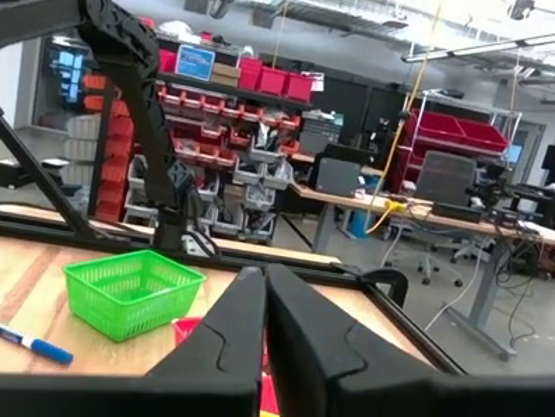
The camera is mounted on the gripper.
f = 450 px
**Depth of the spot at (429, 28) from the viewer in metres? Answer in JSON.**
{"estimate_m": 4.72}

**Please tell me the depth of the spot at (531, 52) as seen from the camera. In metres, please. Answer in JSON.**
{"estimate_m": 4.83}

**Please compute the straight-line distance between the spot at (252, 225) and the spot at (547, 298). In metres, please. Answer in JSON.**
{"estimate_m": 2.94}

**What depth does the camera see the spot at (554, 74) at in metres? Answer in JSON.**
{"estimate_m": 5.00}

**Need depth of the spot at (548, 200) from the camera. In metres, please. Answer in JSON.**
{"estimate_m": 4.04}

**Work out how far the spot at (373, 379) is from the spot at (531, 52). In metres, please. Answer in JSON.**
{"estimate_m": 5.59}

